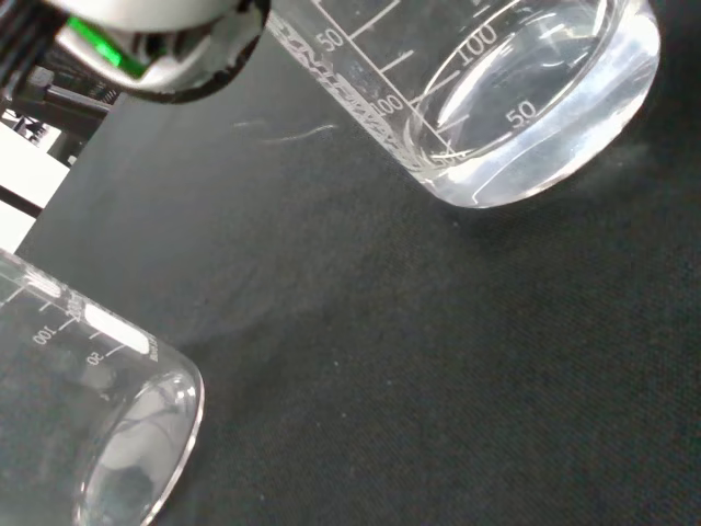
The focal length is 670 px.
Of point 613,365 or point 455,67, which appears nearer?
point 613,365

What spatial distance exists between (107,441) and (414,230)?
0.10 meters

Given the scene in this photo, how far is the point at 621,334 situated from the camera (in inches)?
4.44

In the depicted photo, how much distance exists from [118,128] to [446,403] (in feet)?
1.78

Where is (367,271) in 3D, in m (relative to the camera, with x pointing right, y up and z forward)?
(0.004, -0.002, 0.179)

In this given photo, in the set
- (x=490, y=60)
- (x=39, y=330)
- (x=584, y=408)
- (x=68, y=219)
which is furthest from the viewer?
(x=68, y=219)

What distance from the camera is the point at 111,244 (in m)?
0.38

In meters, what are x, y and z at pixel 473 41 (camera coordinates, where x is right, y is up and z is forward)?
(0.023, 0.043, 0.131)

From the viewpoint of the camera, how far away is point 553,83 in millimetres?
137

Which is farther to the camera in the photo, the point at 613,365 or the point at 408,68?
the point at 408,68

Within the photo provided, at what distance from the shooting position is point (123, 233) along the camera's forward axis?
38.1cm

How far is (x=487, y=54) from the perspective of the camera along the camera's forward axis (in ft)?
0.43

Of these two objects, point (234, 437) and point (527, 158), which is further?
point (234, 437)

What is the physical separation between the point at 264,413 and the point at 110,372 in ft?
0.15

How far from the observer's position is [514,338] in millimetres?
129

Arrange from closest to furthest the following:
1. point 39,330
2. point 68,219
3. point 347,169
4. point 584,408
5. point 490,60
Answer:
point 584,408 → point 490,60 → point 39,330 → point 347,169 → point 68,219

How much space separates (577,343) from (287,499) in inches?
2.84

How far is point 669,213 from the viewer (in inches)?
4.77

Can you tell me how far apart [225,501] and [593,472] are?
0.311 ft

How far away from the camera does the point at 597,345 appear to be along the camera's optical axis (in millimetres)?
115

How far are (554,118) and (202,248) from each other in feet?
0.58

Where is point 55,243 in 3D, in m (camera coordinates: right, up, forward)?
(-0.220, 0.015, 0.498)

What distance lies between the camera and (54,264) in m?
0.46
